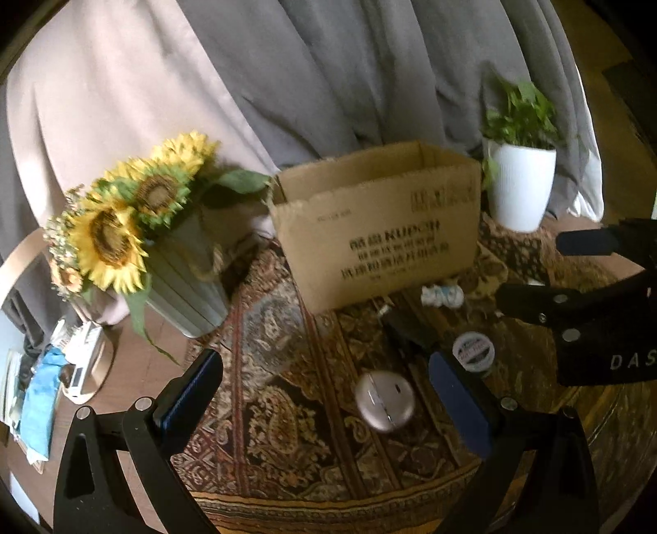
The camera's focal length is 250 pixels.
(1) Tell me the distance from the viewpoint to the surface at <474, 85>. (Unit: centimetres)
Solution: 29.5 cm.
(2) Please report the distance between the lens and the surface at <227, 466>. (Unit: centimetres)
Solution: 18.1 cm.
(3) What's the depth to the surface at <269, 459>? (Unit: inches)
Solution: 7.2 in.
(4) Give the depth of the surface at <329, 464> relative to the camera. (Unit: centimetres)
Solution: 17.2 cm.
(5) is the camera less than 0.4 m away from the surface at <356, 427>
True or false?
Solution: True.
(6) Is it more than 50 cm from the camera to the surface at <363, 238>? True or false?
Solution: False.
